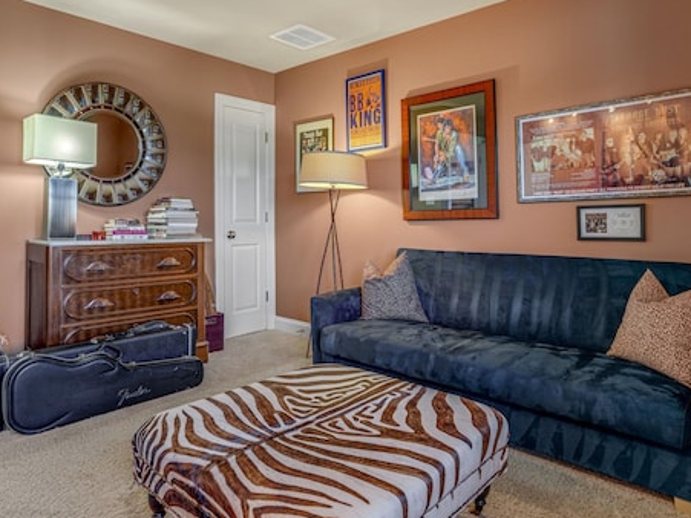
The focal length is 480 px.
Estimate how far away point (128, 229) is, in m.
3.426
